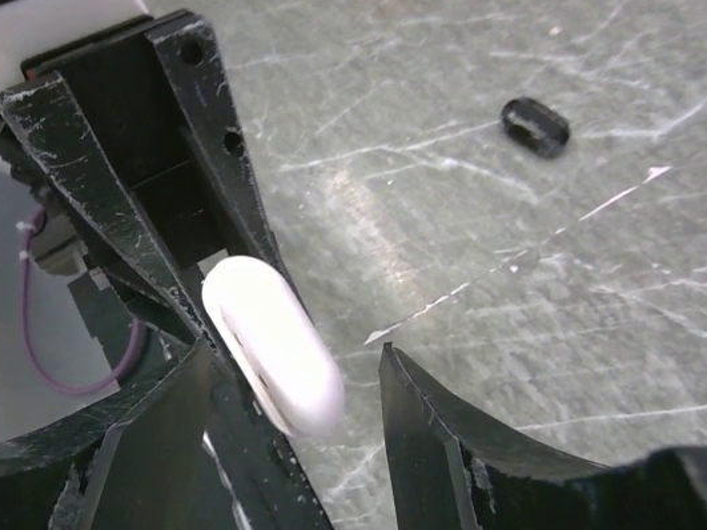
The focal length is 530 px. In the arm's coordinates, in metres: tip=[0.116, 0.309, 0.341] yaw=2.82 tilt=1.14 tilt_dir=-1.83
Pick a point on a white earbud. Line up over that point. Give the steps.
White earbud: at (290, 369)
Going straight down, the gripper lands at: (304, 367)
Gap right in the image ~ -0.004 m
Gap up in the image ~ 0.000 m
Image right, in the arm's axes = (cos(yaw), sin(yaw)) = (cos(2.82), sin(2.82)) = (-0.949, 0.316)
Image up, in the arm's axes = (-sin(yaw), cos(yaw)) = (-0.316, -0.949)
Move = gap right * image right + gap up * image up = -0.004 * (-0.949, 0.316) + 0.000 * (-0.316, -0.949) = (0.004, -0.001) m
New position = tip + move = (0.116, 0.309) + (0.004, -0.001) = (0.120, 0.308) m
Distance to move = sqrt(0.004**2 + (-0.001)**2) = 0.004 m
Lined up before moving (within 0.02 m)? 0.004 < 0.02, so yes
